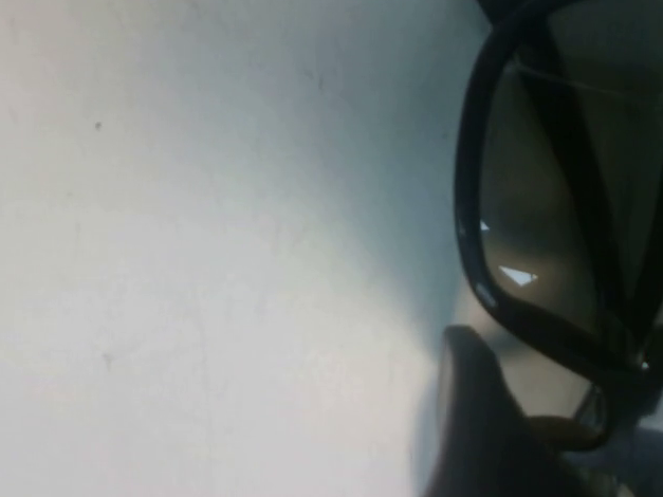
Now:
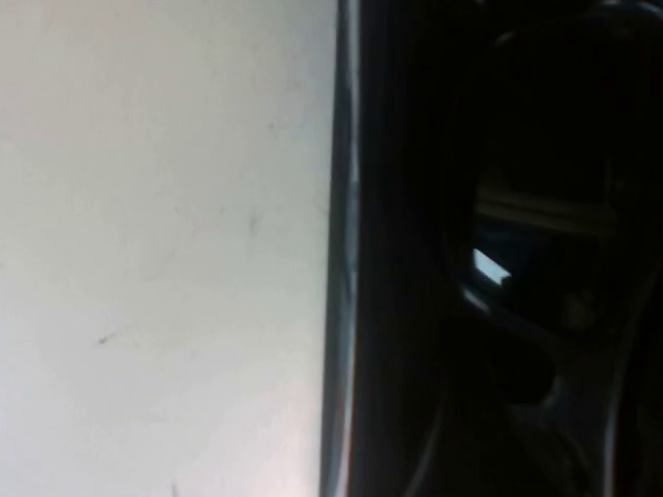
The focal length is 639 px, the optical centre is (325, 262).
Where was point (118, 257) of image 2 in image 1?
out of view
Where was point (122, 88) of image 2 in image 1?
out of view
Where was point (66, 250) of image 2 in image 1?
out of view
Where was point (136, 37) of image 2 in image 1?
out of view
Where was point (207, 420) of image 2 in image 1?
out of view
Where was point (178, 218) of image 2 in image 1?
out of view
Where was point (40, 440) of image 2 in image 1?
out of view
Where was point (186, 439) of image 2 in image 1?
out of view
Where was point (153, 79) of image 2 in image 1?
out of view
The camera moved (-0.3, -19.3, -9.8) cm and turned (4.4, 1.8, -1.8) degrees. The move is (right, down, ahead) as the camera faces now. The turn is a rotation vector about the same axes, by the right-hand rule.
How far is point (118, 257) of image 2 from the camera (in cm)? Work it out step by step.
In image 1: out of view, so can't triangulate
Depth by eye ≈ 14.2 cm
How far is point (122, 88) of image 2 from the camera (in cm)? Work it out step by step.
In image 1: out of view, so can't triangulate
Depth by eye ≈ 12.9 cm
